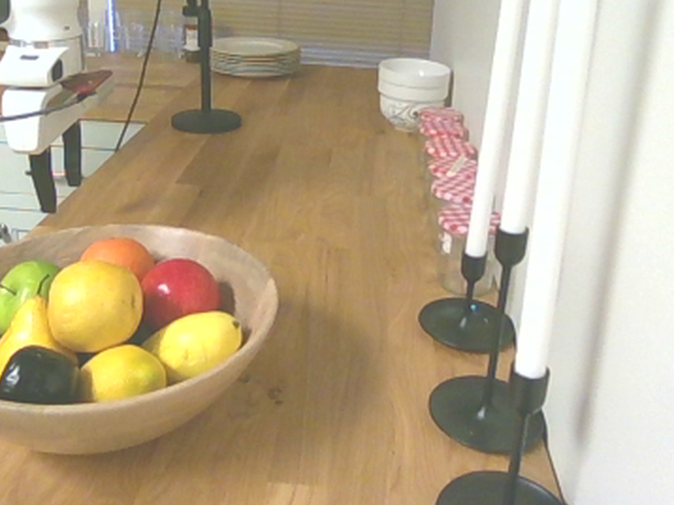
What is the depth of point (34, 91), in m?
0.85
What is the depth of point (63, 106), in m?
0.93
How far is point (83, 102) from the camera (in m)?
1.01
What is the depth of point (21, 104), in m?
0.85
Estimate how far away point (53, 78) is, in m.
0.86
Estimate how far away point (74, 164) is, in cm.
101.6
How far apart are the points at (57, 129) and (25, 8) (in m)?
0.15
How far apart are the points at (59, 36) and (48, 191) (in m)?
0.20
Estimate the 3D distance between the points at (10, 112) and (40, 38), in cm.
9.5
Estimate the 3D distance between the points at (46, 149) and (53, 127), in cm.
2.9
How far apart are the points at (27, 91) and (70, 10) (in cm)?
11.3
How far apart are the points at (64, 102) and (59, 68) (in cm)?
7.5
